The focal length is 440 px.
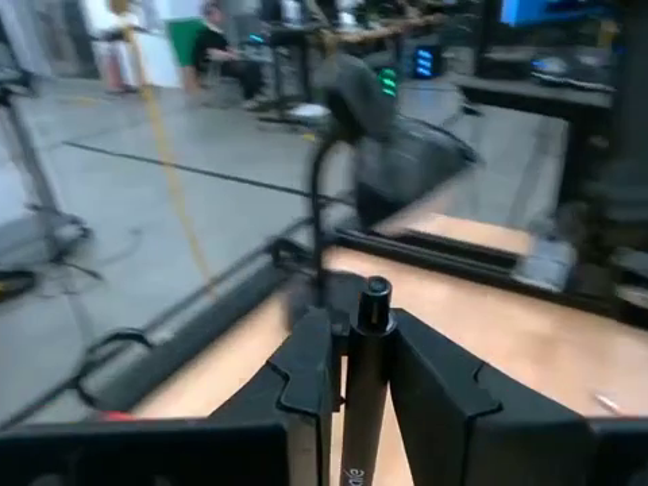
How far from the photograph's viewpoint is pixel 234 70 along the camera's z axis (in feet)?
14.934

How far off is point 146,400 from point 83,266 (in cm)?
234.8

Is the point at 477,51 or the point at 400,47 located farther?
the point at 400,47

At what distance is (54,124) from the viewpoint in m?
5.110

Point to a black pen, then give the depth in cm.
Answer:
(366, 354), 9.6 cm

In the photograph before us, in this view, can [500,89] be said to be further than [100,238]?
No

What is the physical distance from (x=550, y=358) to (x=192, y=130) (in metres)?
4.989

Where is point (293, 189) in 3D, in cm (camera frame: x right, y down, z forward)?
(-22.6, -39.3, 323.8)

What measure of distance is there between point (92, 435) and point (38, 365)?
2.187m

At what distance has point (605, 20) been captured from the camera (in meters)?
1.094

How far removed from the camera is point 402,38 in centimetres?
526.6

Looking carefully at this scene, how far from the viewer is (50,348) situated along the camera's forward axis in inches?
74.20

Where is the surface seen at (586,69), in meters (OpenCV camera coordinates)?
(0.595, -0.393, 0.994)

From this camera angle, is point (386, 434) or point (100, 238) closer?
point (386, 434)

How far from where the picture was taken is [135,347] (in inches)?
71.52

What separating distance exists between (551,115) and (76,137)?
498.3 centimetres

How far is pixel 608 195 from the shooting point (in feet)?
1.574

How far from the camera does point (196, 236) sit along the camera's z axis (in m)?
2.710
